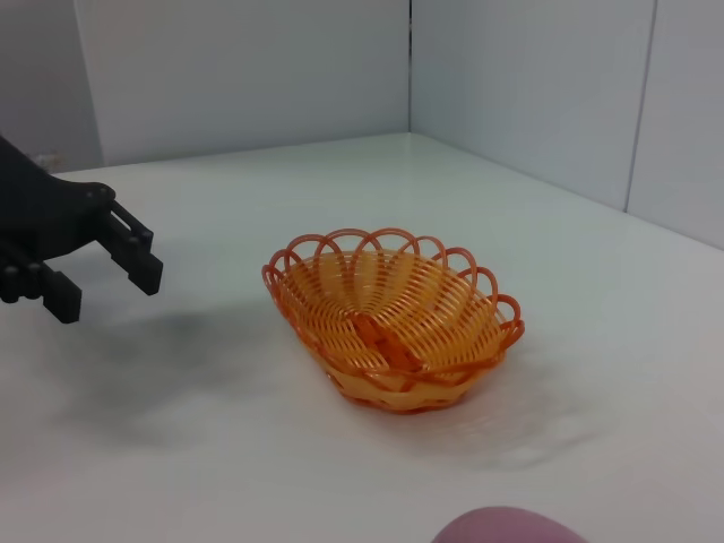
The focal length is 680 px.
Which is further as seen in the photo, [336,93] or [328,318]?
[336,93]

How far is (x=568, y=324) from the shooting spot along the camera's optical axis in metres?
0.44

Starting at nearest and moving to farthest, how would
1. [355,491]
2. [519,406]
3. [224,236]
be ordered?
[355,491]
[519,406]
[224,236]

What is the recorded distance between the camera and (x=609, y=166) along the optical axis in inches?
24.73

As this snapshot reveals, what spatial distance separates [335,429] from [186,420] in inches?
3.02

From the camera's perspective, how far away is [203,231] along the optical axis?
1.972 feet

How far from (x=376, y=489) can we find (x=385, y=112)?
2.301 feet

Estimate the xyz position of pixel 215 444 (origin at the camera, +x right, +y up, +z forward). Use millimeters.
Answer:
(-74, -82, 332)

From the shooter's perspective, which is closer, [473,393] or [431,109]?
[473,393]

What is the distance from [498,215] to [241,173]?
0.993 ft

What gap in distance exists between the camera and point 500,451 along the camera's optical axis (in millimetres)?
323

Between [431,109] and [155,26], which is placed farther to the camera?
[431,109]

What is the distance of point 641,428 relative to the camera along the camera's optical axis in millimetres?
339

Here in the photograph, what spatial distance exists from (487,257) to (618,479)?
25.5cm

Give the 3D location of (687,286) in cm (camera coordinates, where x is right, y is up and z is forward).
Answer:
(22.2, -0.9, 48.3)

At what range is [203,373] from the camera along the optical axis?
39.0cm

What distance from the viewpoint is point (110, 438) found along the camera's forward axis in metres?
0.34

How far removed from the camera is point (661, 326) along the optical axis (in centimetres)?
43.2

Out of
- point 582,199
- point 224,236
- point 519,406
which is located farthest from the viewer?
point 582,199

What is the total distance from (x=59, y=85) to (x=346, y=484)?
0.65 meters

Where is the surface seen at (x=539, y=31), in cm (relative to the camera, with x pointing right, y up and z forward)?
(16.6, 23.8, 67.8)

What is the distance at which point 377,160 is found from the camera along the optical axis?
812mm

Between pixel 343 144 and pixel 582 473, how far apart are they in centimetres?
64.5
